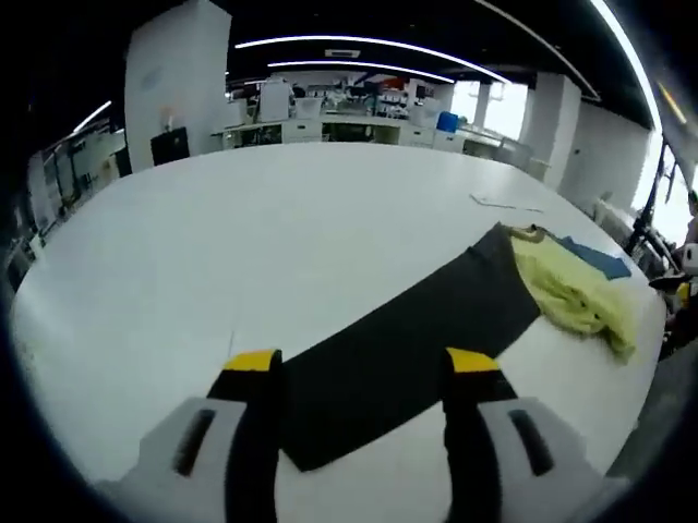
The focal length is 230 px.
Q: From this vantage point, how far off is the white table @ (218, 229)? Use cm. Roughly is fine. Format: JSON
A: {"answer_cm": 32}
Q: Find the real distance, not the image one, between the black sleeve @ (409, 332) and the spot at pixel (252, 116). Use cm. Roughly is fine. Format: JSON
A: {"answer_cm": 255}
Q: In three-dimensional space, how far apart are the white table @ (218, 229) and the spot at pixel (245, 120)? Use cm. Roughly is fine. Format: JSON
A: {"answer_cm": 227}
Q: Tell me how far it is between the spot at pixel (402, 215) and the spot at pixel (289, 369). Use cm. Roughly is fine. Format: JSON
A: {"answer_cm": 31}
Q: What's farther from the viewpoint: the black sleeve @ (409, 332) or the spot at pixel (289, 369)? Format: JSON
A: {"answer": "black sleeve @ (409, 332)"}
